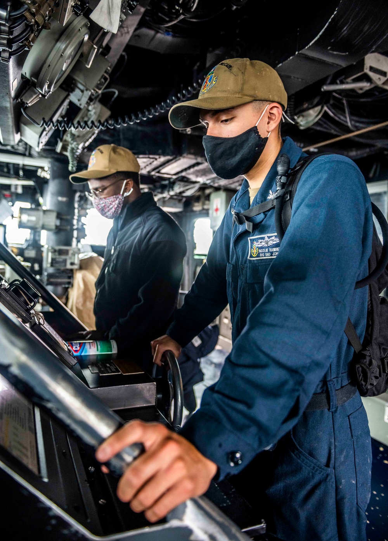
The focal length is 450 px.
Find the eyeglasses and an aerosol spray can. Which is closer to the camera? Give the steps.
Eyeglasses: at (101, 189), depth ≈ 155.9 cm
Aerosol spray can: at (94, 349), depth ≈ 116.7 cm
Depths: 116.7 < 155.9
Answer: aerosol spray can
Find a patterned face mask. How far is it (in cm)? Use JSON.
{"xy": [111, 204], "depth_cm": 157.9}
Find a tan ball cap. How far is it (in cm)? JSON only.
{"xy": [231, 90], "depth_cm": 91.2}
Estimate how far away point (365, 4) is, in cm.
121.2
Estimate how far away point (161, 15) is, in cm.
143.3
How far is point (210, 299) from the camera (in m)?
1.138
